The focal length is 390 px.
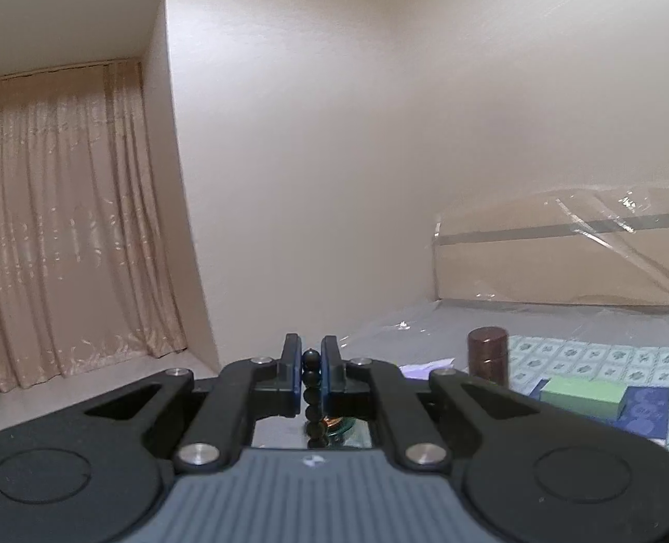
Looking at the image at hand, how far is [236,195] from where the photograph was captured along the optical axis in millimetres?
1434

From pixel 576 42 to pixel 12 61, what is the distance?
8.823ft

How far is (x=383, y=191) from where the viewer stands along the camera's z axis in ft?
6.018

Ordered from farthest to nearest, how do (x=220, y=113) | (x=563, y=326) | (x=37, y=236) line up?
(x=37, y=236)
(x=220, y=113)
(x=563, y=326)

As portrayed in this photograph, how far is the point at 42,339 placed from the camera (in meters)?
1.556

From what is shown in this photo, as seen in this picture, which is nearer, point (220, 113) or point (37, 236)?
point (220, 113)

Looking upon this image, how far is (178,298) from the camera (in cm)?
180.9

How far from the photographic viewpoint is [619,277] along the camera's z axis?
121.3 centimetres

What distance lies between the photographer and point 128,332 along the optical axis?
6.067 ft

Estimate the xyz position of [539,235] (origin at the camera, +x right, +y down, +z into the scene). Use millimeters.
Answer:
(899, -144, 1520)

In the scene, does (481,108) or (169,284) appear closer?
(481,108)

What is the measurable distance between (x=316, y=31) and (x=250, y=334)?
1441mm

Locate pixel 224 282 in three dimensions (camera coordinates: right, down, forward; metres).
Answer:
(-0.410, 0.042, 1.412)

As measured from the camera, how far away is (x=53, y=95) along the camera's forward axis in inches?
61.62

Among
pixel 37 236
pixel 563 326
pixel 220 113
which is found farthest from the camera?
pixel 37 236

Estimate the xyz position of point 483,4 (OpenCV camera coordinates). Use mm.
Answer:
(750, -1275, 1453)

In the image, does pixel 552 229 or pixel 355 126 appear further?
pixel 355 126

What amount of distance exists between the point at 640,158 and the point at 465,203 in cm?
92.8

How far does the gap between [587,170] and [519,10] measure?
0.792 metres

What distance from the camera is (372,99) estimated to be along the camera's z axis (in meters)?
1.806

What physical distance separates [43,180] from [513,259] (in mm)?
2387

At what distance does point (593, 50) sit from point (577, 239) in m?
0.797

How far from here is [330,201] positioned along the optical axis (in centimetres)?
166.9
